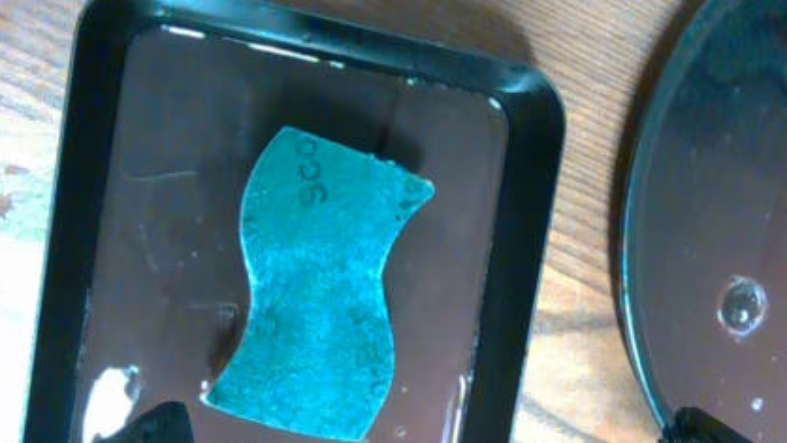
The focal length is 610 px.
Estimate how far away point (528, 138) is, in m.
0.289
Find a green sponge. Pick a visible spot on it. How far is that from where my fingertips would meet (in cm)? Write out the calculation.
Where the fingertips would meet: at (423, 439), depth ~ 9.5 cm
Green sponge: at (332, 202), depth ~ 24.4 cm
Forward = object depth - fingertip depth = 24.4 - 9.5 = 14.9 cm
Right of the fingertips ~ -3.8 cm
Down from the fingertips ~ -4.2 cm
Straight-line distance = sqrt(forward**2 + right**2 + down**2) = sqrt(14.9**2 + (-3.8)**2 + (-4.2)**2) = 15.9 cm
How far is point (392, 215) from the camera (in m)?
0.252
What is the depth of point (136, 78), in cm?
24.4
